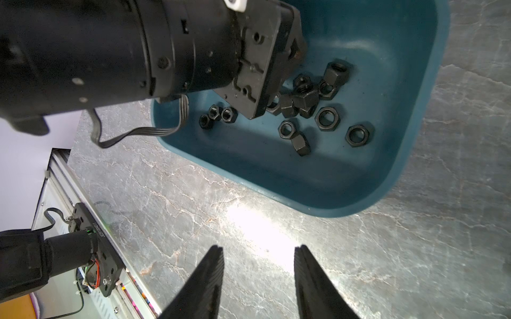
From the camera's perspective on the wrist, up or down to point at the shallow teal-blue plastic storage box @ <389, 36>?
A) down B) up
Answer: B
The black nut @ <327, 126> within 9 inches of the fingers' ends?
A) No B) Yes
Answer: B
In the direction the fingers point, how far is the shallow teal-blue plastic storage box ahead of the jaws?
A) 8.5 inches B) 4.2 inches
Answer: B
